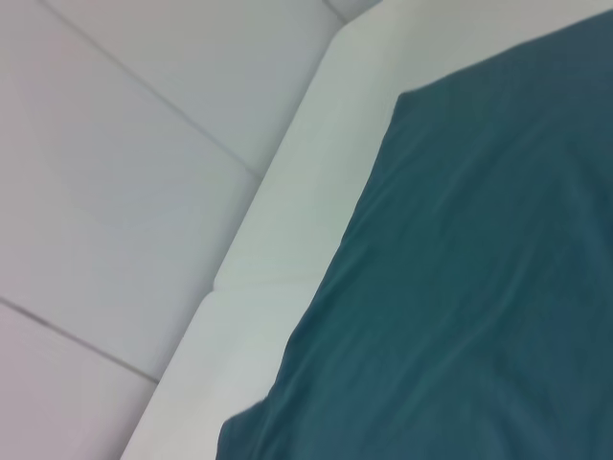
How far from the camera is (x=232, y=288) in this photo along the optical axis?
84.6 centimetres

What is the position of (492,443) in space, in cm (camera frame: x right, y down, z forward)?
(12.2, 14.3, 39.6)

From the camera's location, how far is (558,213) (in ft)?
1.526

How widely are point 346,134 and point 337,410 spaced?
44.3 centimetres

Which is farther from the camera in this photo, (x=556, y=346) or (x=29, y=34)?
(x=29, y=34)

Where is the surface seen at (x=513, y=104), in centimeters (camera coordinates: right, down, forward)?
(20.3, -12.8, 58.9)

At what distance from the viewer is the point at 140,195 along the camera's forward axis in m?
0.879

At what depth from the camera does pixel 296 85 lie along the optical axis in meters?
1.072

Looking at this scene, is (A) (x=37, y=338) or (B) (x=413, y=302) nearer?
(B) (x=413, y=302)

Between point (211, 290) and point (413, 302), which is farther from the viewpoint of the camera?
point (211, 290)

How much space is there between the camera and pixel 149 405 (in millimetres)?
837

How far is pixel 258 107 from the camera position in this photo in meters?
1.020

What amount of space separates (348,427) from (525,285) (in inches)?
7.64

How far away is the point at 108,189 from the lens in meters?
0.853

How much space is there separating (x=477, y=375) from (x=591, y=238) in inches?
5.15

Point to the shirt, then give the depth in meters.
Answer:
(479, 288), 0.482 meters

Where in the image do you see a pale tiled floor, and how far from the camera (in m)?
[116, 192], 0.859 m

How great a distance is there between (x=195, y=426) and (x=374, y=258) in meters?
0.306

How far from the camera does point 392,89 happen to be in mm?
817
